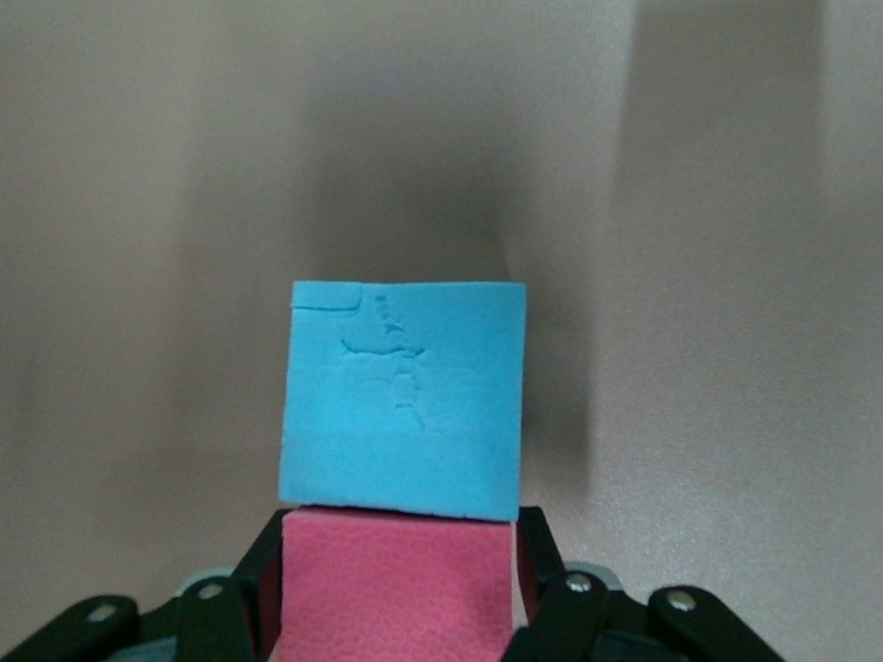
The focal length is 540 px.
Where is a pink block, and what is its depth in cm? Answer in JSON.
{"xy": [381, 586], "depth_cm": 12.6}
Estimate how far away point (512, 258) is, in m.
0.19
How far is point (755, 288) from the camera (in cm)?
17.8
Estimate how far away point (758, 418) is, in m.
0.17
